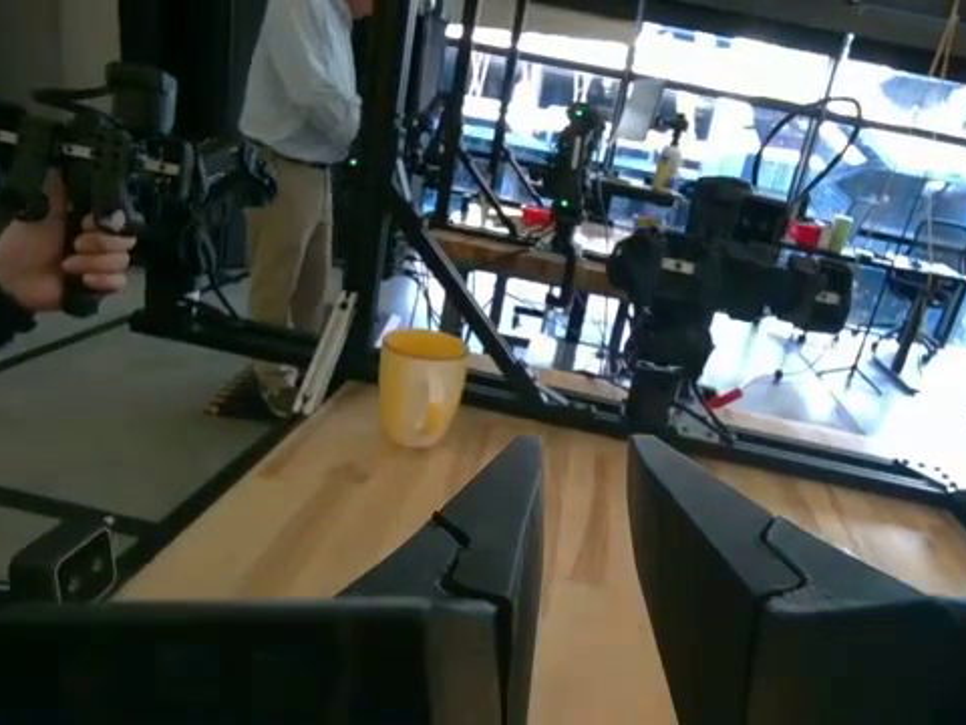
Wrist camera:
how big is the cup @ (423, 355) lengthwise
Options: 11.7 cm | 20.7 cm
11.7 cm
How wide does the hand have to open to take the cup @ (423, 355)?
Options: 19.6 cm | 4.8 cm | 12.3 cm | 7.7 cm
7.7 cm
